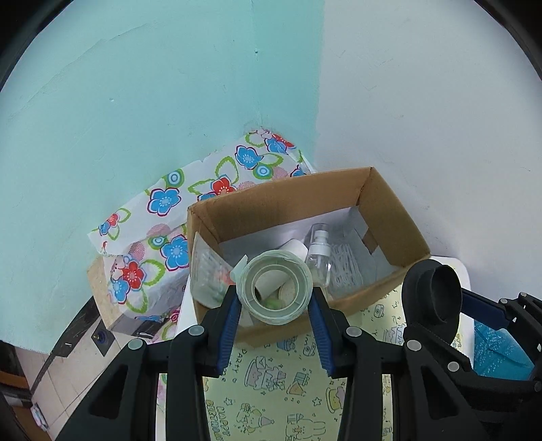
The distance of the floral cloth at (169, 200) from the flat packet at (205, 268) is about 32.4 cm.
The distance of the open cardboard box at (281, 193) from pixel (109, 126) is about 36.0 cm.
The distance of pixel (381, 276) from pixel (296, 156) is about 40.3 cm.
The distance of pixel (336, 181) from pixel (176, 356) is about 24.9 cm.
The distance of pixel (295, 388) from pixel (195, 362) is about 26.6 cm.
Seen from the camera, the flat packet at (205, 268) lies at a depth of 18.1 cm.
